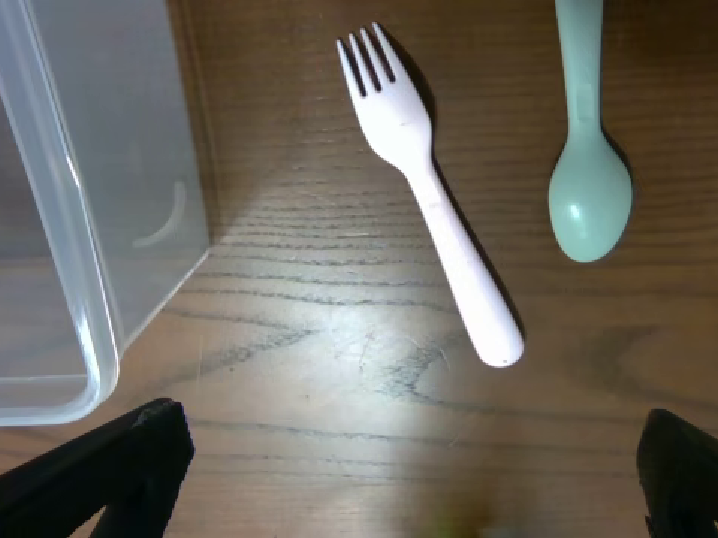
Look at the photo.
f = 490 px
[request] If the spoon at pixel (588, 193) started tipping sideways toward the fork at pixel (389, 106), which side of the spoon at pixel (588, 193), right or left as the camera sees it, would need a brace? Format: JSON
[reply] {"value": "left"}
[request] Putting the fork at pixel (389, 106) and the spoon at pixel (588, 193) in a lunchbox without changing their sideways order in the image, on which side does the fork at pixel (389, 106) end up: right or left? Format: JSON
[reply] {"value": "left"}
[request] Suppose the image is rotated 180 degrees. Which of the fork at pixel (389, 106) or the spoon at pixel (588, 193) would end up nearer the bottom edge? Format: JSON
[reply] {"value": "the fork"}
